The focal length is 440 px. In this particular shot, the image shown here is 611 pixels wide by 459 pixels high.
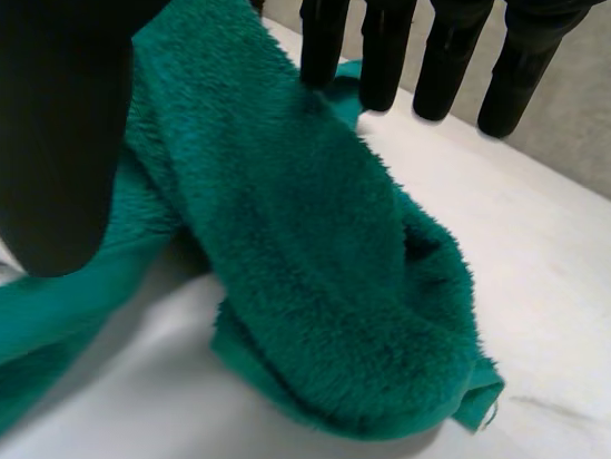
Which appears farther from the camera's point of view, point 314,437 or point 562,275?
point 562,275

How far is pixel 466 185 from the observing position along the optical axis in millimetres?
425

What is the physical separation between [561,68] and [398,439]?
620 millimetres

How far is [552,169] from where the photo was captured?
2.079 feet

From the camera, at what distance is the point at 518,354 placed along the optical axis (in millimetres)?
229

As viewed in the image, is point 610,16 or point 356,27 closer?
point 610,16

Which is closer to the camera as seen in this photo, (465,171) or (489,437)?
(489,437)

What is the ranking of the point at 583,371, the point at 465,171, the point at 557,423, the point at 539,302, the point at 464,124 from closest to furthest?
the point at 557,423
the point at 583,371
the point at 539,302
the point at 465,171
the point at 464,124

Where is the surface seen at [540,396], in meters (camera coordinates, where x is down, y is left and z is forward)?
(0.080, -0.113, 0.208)

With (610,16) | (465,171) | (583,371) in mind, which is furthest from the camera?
(610,16)

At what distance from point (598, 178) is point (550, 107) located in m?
0.120

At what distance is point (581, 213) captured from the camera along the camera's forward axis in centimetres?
48.7

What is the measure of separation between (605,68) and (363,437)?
622 mm

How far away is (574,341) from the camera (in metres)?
0.256

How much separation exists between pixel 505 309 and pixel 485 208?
0.485 feet

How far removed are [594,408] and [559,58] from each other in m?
0.548

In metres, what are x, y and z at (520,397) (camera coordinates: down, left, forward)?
(0.079, -0.101, 0.203)

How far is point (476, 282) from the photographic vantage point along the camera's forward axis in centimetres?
27.6

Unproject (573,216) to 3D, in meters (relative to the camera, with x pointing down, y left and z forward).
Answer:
(-0.014, -0.286, 0.463)

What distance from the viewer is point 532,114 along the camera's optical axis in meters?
0.637

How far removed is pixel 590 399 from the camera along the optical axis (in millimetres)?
217

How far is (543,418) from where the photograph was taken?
0.196m

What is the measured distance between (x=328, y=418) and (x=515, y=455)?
80 mm
